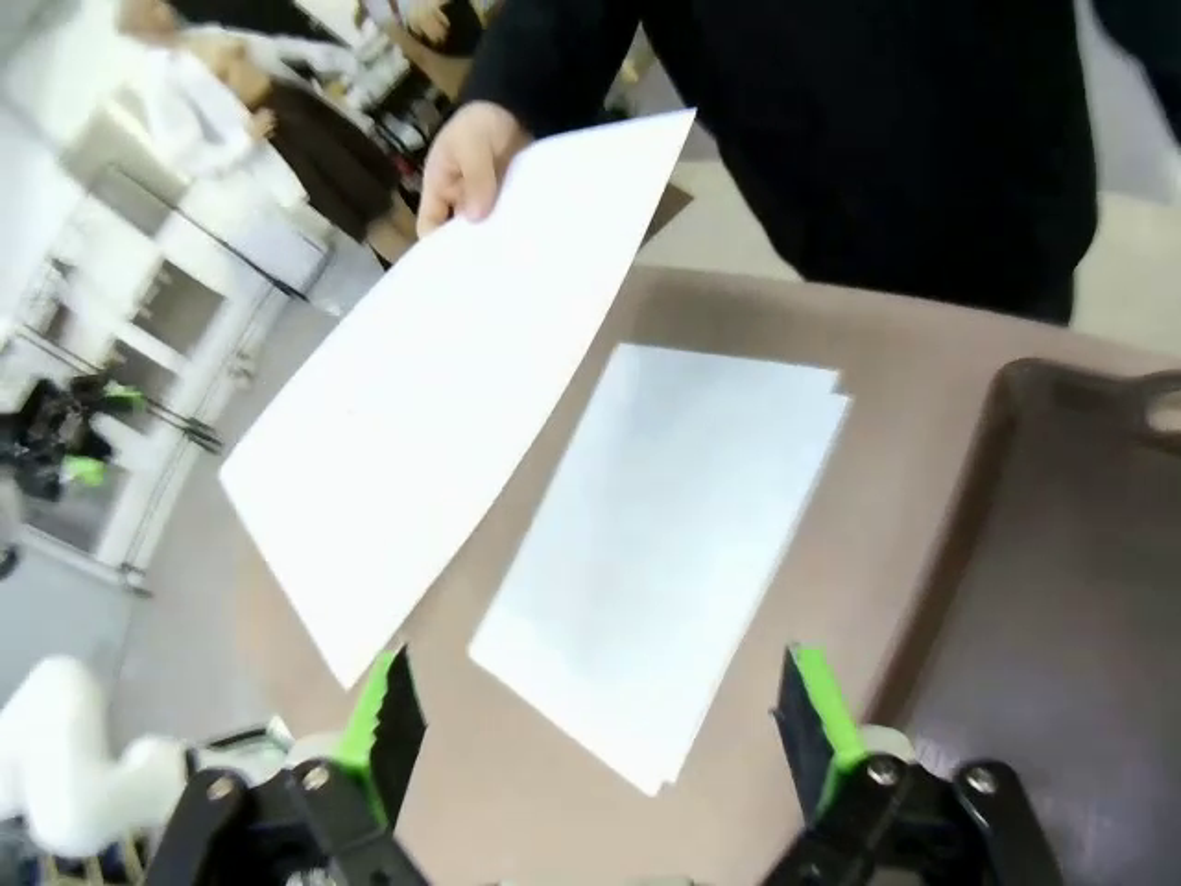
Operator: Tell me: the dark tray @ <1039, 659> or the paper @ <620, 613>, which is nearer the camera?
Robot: The dark tray is the nearer one.
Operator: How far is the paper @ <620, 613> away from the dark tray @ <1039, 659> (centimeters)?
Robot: That's roughly 28.1 cm.
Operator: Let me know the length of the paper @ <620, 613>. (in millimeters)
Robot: I'd say 305 mm.
